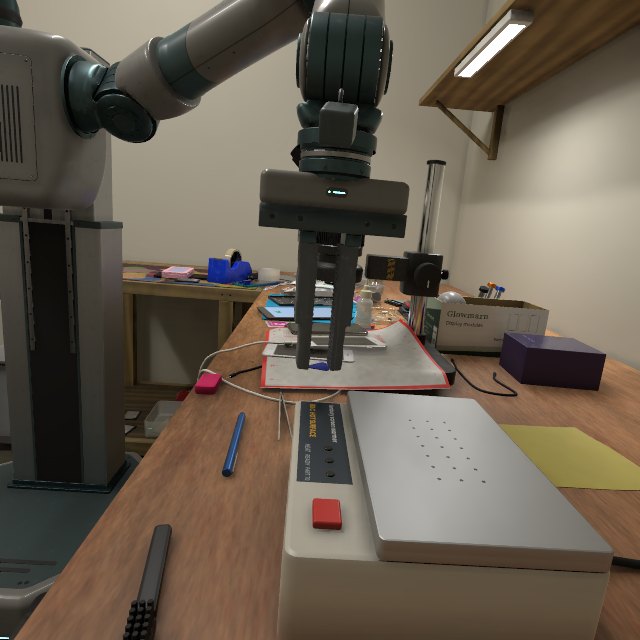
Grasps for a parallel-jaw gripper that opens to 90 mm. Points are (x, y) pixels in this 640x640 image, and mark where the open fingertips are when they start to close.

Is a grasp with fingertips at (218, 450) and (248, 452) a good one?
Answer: Yes

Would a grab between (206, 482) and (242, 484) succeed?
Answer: No

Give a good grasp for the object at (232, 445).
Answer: [[219, 441], [250, 443]]

